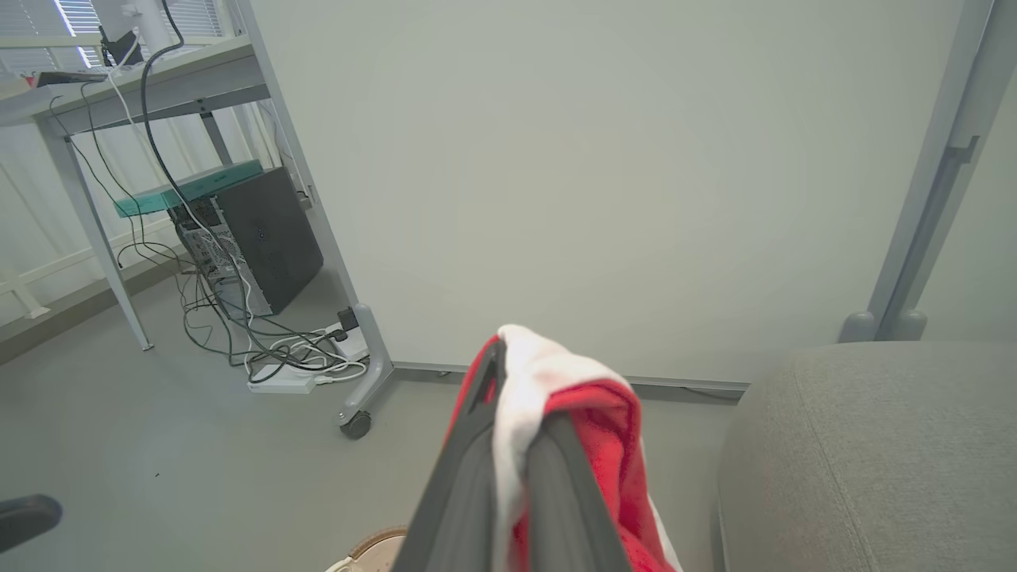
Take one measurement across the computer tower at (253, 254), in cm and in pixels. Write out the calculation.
True span ≈ 47.3 cm
Opposite edges: (226, 187), (277, 313)
Apparent span = √((277 − 226)² + (313 − 187)²) = 136 px
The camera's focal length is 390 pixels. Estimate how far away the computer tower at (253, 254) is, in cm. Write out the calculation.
Distance from the camera = focal length × true span / apparent span = 390 × 47.3 / 136 = 135.6 cm
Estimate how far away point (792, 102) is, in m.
0.501
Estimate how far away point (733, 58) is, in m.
0.492
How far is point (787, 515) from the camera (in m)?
0.313
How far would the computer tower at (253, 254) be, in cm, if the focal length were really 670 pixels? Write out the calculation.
Distance from the camera = focal length × true span / apparent span = 670 × 47.3 / 136 = 233.0 cm
